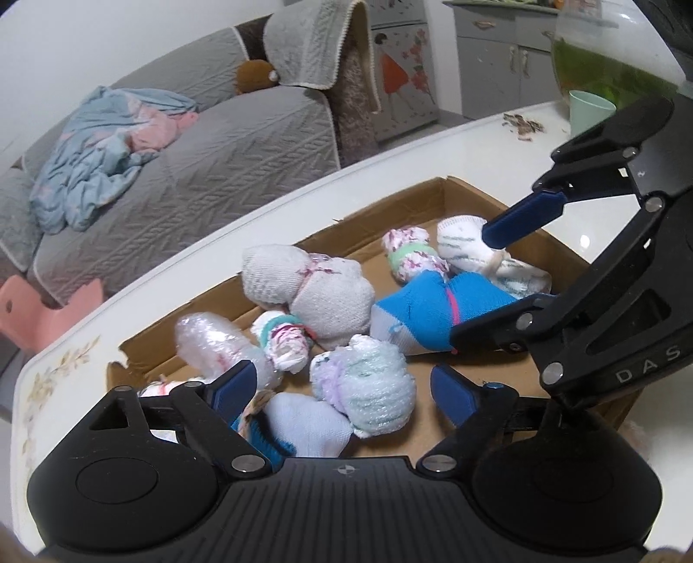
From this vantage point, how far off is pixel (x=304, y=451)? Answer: 14.4 centimeters.
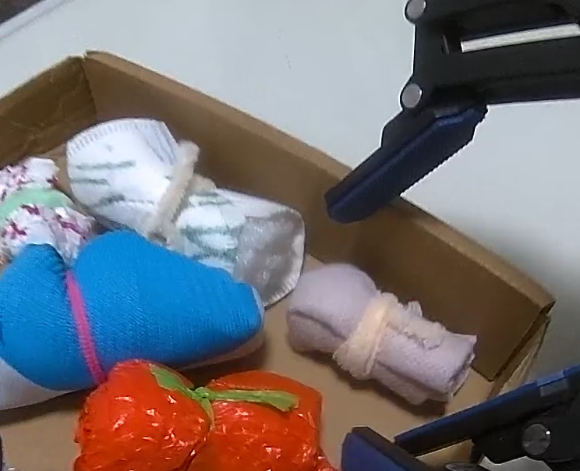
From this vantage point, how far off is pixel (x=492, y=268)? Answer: 17.5 centimeters.
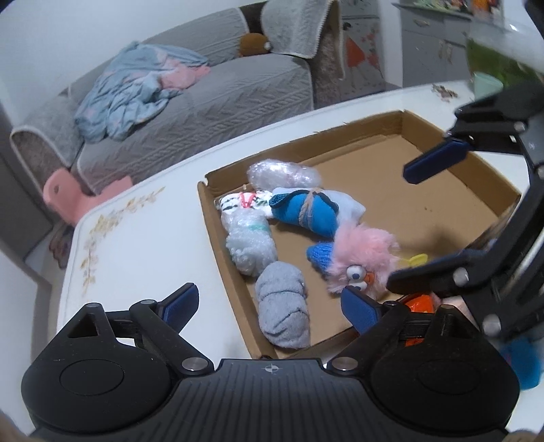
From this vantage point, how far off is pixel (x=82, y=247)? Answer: 35.3 centimeters.
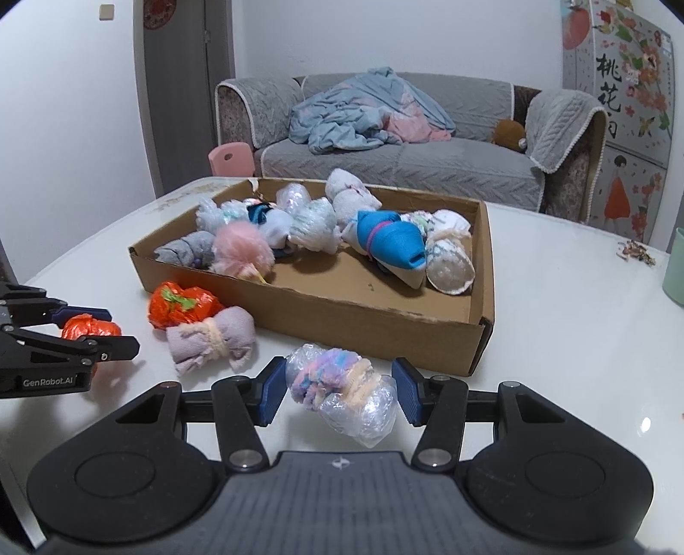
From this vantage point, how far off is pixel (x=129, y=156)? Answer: 118.4 centimeters.
